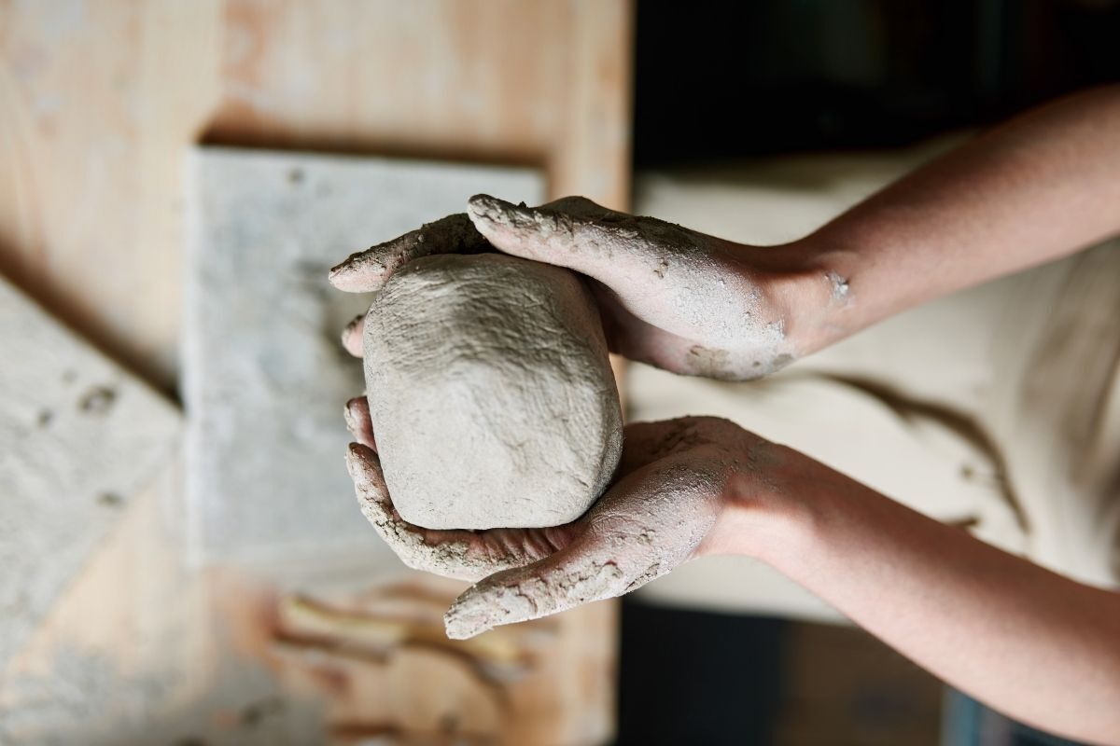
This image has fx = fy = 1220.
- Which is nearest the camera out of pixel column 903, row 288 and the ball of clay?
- The ball of clay.
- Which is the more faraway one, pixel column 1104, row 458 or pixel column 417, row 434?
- Pixel column 1104, row 458.
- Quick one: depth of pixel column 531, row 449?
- About 16.8 in.
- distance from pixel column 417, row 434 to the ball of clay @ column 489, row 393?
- About 1.2 in.
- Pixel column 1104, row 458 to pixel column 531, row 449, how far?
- About 12.6 in.
